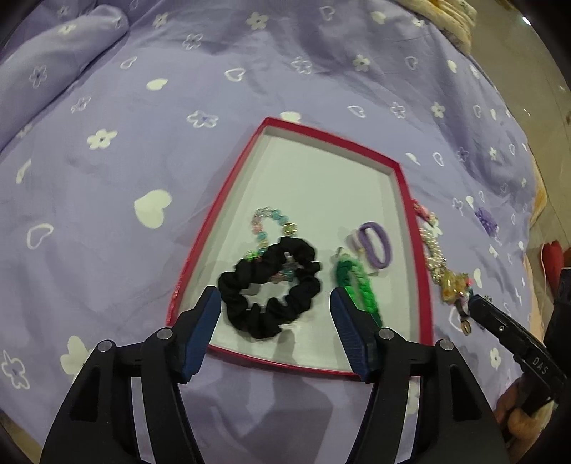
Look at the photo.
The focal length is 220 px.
the surface at <369, 257>–the surface at <286, 94> distance: 312mm.
direct distance the surface at <228, 134>–the surface at <414, 256>: 267mm.
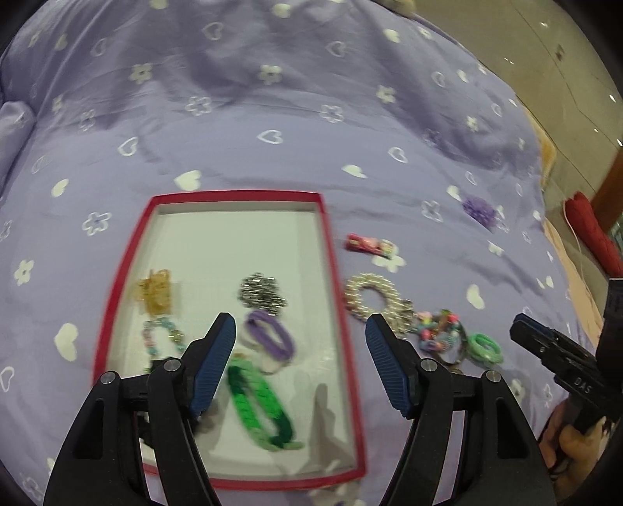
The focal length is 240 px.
the surface at <323, 419>–the surface at <297, 298> distance: 113mm.
direct distance the surface at <378, 359>–the surface at <288, 249>: 178mm.
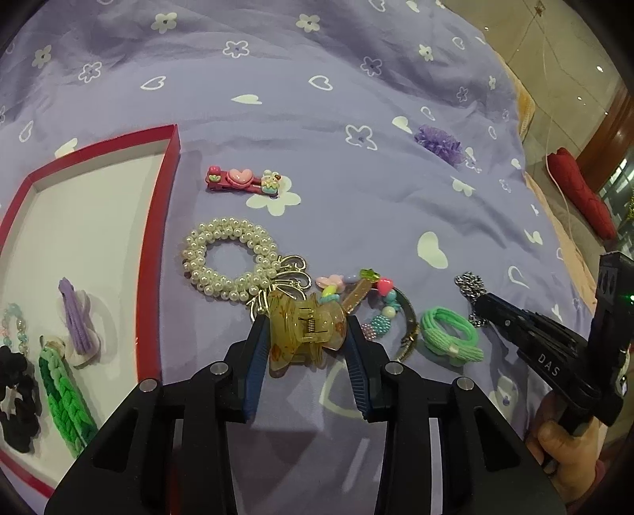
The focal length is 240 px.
the surface at <255, 283>–the surface at <110, 304> distance: 97mm.
direct distance the surface at <203, 127>–the surface at <132, 298>: 178mm.
